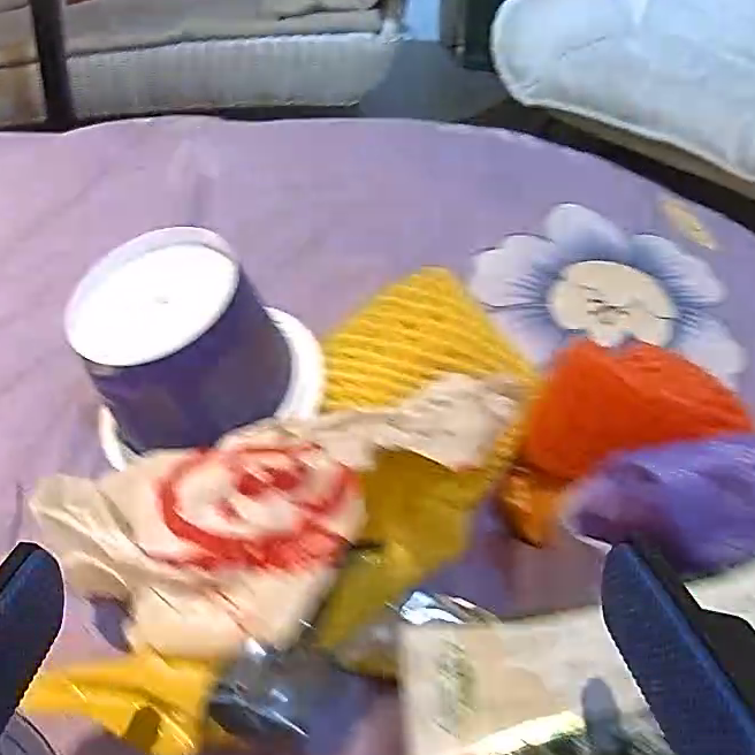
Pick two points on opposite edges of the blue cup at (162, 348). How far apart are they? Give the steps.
Actual span ~ 5.8 cm
Endpoints: (94, 385), (258, 297)
Span in pixels = sqrt((258 - 94)**2 + (385 - 297)**2) = 186 px
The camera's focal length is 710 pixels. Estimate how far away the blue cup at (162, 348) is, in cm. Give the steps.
Depth = focal length * actual span / span in pixels = 710 * 5.8 / 186 = 22.1 cm
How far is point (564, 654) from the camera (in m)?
0.144
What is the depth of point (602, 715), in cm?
12.7
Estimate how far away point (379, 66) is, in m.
1.249
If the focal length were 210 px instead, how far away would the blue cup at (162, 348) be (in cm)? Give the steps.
Depth = focal length * actual span / span in pixels = 210 * 5.8 / 186 = 6.5 cm
